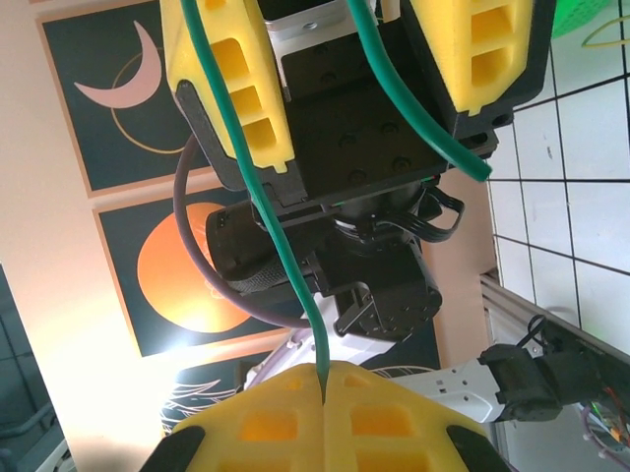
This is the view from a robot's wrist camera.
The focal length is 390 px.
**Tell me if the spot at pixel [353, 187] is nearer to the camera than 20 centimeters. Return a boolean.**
True

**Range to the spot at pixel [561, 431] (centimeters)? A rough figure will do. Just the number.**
60

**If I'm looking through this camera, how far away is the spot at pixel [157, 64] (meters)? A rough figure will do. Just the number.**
0.70

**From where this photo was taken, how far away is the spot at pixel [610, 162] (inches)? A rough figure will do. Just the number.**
16

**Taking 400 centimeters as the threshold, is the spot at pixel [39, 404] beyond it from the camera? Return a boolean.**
False

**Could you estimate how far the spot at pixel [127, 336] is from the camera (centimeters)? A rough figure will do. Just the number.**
81

